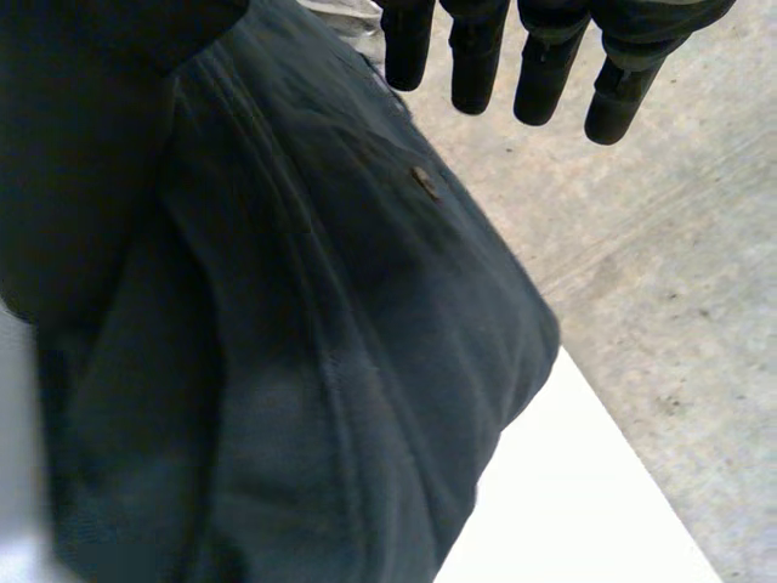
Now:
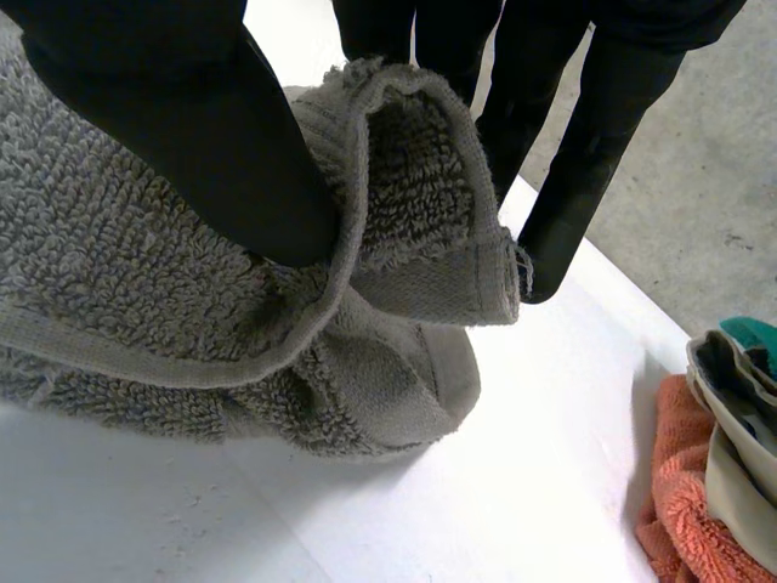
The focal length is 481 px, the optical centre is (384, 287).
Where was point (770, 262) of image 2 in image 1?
out of view
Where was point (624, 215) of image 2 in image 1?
[711, 493]
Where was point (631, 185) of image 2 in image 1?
[723, 466]
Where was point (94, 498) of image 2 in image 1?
out of view
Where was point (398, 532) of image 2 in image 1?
out of view
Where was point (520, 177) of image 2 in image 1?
[611, 420]
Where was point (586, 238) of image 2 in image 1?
[666, 502]
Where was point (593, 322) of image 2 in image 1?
out of view
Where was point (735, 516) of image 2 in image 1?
out of view
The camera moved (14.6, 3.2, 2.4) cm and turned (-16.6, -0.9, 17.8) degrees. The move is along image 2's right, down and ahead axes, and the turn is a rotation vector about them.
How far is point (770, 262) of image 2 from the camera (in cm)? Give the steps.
In image 1: out of view, so can't triangulate
Estimated depth ≈ 50.8 cm
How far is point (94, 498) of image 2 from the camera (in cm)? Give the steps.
In image 1: out of view, so can't triangulate
Estimated depth ≈ 11.7 cm
